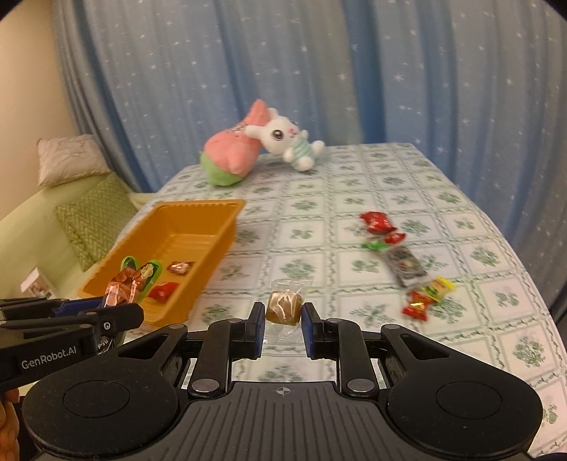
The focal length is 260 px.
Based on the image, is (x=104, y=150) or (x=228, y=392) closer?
(x=228, y=392)

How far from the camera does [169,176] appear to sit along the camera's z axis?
1314mm

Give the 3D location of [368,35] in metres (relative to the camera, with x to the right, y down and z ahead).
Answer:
(0.273, -0.669, 0.613)

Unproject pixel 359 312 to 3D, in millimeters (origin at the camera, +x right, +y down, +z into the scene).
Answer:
(95, 84, 313)

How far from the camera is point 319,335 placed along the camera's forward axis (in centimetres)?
9.5

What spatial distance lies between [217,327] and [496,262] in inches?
16.62

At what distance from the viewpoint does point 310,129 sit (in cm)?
89.1

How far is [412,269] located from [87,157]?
1559 millimetres

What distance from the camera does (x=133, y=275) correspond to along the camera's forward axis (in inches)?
7.52

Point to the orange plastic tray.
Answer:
(227, 220)

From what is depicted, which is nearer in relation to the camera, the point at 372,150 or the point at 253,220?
the point at 253,220

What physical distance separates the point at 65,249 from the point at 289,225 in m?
1.28

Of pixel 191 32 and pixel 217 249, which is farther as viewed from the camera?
pixel 191 32

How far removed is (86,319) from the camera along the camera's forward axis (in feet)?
0.38

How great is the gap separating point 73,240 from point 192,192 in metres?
0.91

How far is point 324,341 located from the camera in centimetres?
9.2

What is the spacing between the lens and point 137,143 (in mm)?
1226

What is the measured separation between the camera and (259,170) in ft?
2.40
